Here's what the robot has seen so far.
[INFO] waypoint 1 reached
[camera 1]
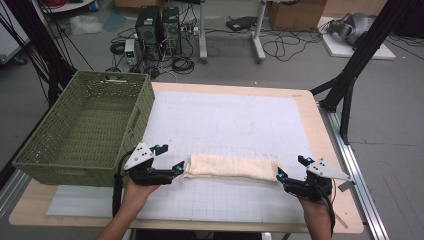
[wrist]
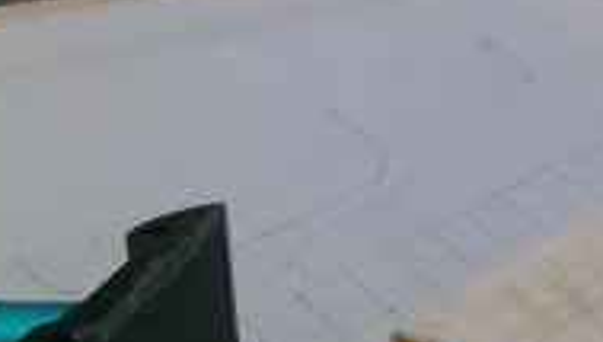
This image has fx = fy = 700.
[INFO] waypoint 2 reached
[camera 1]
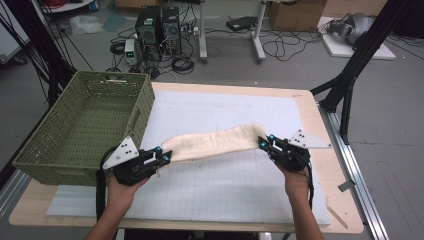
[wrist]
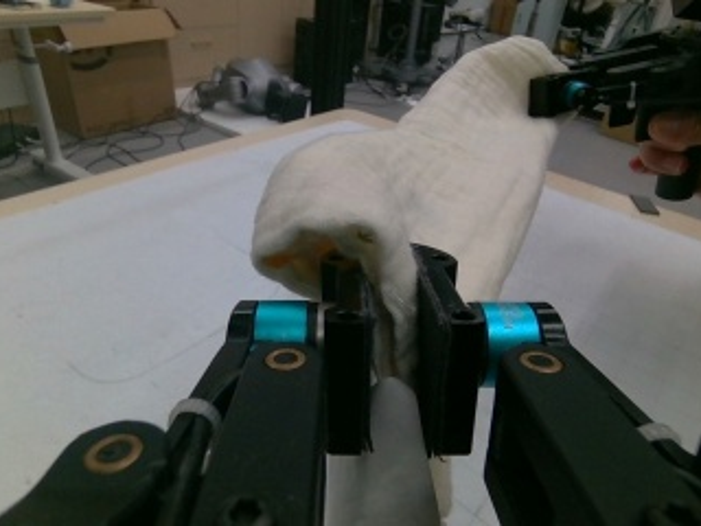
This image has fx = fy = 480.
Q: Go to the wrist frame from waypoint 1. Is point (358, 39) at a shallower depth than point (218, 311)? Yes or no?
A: no
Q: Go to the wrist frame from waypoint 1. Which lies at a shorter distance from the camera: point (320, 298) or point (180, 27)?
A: point (320, 298)
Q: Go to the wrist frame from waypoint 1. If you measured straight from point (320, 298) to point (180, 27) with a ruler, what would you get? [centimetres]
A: 23.2
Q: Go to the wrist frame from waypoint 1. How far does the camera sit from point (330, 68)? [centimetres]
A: 37.6
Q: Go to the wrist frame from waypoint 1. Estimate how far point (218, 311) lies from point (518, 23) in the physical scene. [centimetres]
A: 40.1
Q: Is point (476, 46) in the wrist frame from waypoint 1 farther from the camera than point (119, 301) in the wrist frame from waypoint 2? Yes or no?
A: yes
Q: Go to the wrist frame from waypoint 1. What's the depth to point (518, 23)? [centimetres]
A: 44.8
